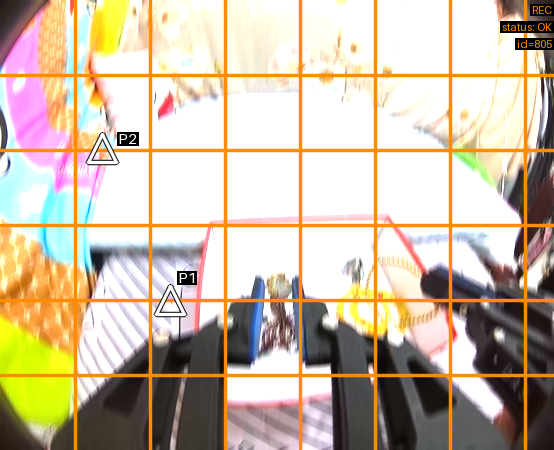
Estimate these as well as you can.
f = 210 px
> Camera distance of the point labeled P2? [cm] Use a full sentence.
Relative to the camera, the point labeled P2 sits at a depth of 40.1 cm.
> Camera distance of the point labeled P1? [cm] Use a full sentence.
From the lens, the point labeled P1 is about 21.5 cm away.
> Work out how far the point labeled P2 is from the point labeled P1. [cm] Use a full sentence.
In the real scene, the point labeled P2 and the point labeled P1 are separated by 49.0 cm, point to point.
